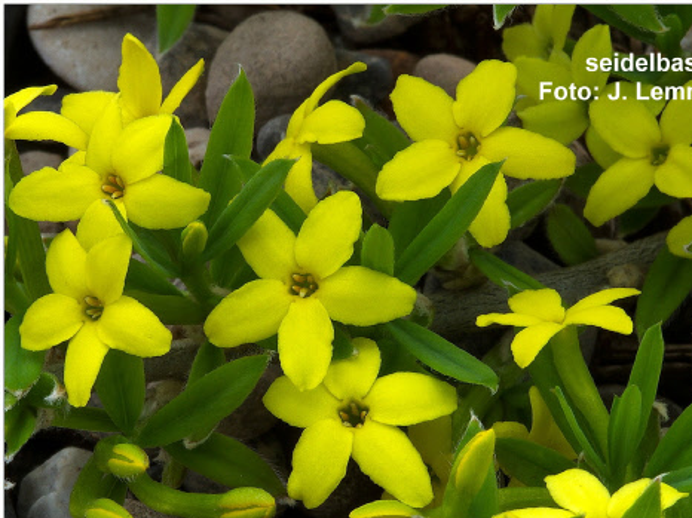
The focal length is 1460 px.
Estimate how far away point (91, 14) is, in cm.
20.0
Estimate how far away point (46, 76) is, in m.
0.205
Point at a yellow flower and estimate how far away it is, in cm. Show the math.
Position in the image: (306, 290)
Edge pixels: (219, 346), (360, 232)
Apparent span = √((360 - 219)² + (346 - 232)²) = 181 px
Physical span ≈ 1.7 cm
Distance from the camera = focal length × physical span / apparent span = 1460 × 1.7 / 181 = 13.7 cm
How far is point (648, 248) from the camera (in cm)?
17.0
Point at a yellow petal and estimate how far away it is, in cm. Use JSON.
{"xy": [364, 297], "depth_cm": 13.4}
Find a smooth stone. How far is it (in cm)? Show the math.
Position in the image: (272, 63)
Edge pixels: (207, 89), (327, 39)
Apparent span = √((327 - 207)² + (89 - 39)²) = 130 px
Physical span ≈ 1.7 cm
Distance from the camera = focal length × physical span / apparent span = 1460 × 1.7 / 130 = 19.1 cm
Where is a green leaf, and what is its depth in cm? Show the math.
Position in the image: (227, 144)
Edge pixels: (208, 227), (244, 71)
Apparent span = √((244 - 208)² + (227 - 71)²) = 160 px
Physical span ≈ 1.6 cm
Distance from the camera = focal length × physical span / apparent span = 1460 × 1.6 / 160 = 14.6 cm
